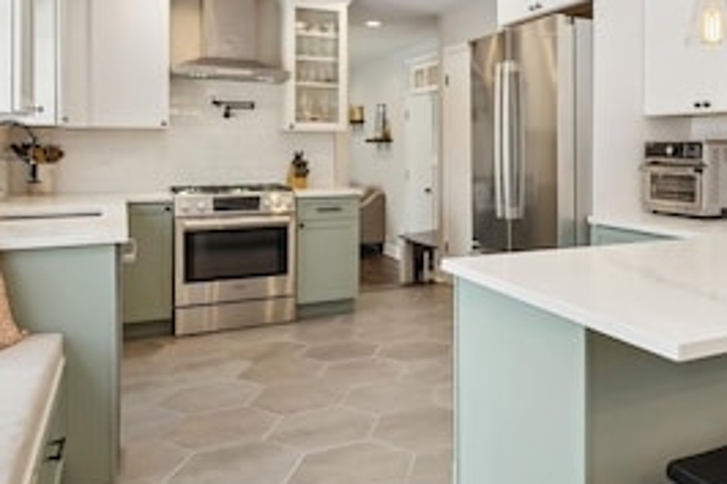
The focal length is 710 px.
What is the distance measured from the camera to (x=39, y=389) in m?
2.28

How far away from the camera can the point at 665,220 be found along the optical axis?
3.04m

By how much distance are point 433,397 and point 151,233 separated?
2.34 meters

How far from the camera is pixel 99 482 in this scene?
299 centimetres

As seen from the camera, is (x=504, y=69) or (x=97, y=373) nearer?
(x=97, y=373)

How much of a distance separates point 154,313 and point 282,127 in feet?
5.54

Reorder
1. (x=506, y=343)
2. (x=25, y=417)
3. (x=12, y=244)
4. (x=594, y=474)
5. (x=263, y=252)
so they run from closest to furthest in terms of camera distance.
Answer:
(x=594, y=474), (x=506, y=343), (x=25, y=417), (x=12, y=244), (x=263, y=252)

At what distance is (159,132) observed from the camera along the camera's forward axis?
19.0 ft

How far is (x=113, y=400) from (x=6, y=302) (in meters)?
0.51

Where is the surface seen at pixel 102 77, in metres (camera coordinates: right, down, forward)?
(-1.70, -1.16, 5.32)

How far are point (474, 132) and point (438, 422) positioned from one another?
168 centimetres

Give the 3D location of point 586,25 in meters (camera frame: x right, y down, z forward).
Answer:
(1.10, -1.07, 3.27)

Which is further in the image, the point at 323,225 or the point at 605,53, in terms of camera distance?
the point at 323,225

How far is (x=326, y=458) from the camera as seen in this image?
10.1ft

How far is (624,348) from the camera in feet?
4.78

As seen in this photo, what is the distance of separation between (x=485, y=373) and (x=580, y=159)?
1.78m

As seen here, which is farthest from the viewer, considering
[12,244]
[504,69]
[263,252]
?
[263,252]

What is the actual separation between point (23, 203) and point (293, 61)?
2007 mm

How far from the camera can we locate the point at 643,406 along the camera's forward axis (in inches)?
58.7

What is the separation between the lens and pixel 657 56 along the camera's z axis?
10.4ft

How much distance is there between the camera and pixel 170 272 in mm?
5081

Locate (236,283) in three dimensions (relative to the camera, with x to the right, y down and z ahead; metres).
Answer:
(-0.77, 0.24, 5.16)

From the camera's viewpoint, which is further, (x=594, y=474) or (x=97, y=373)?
(x=97, y=373)
